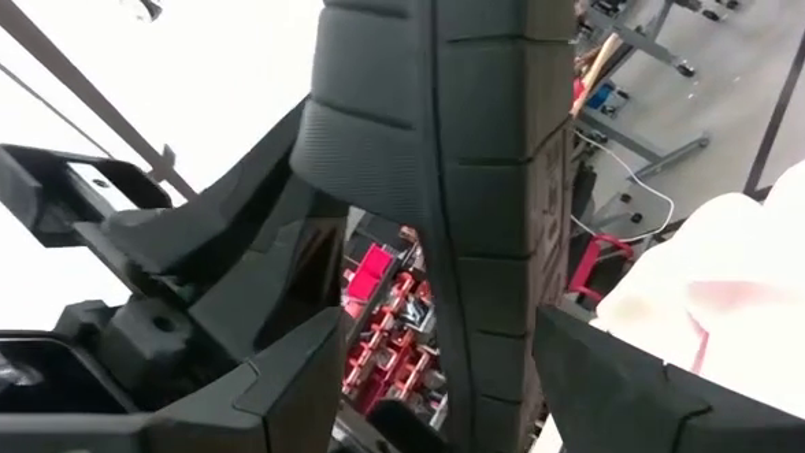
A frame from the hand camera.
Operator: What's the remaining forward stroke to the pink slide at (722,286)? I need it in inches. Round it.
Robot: That'd be 6 in.
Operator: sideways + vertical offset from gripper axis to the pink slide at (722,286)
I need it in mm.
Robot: The gripper should go 183 mm to the right and 57 mm down.
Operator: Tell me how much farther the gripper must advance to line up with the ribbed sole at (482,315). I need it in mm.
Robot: Roughly 12 mm.
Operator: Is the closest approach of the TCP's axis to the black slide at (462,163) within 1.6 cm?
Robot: no
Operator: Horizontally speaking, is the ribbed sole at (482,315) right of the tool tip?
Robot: yes
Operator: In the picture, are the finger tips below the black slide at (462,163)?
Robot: Yes.
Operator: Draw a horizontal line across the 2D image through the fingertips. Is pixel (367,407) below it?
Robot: Yes.
